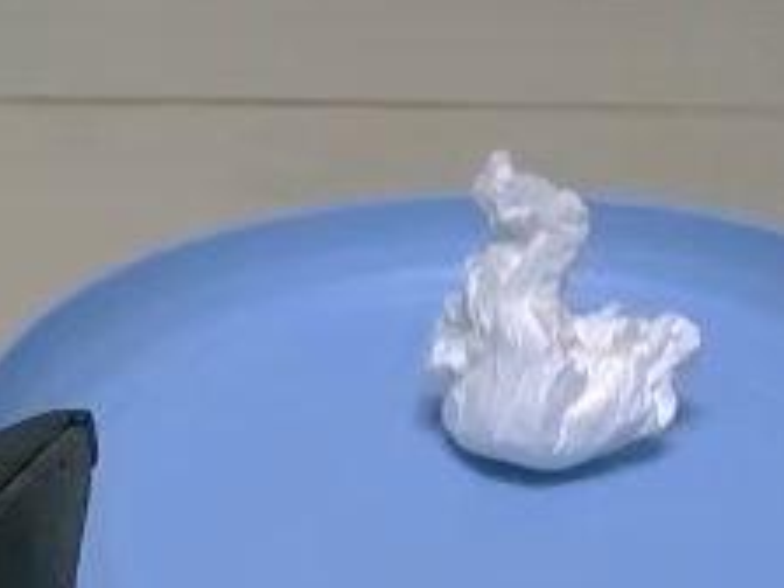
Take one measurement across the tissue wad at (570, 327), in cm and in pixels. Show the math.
Actual size ≈ 4.7 cm
Endpoints: (455, 294), (684, 360)
Apparent size = √((684 − 455)² + (360 − 294)²) = 238 px
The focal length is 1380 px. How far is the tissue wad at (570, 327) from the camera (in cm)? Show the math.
Distance = focal length × actual size ÷ apparent size = 1380 × 4.7 ÷ 238 = 27.3 cm
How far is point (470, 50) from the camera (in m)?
0.547
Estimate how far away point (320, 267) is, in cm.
32.8
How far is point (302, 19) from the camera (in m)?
0.595
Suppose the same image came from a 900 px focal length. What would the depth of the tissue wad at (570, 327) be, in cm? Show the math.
Distance = focal length × actual size ÷ apparent size = 900 × 4.7 ÷ 238 = 17.8 cm
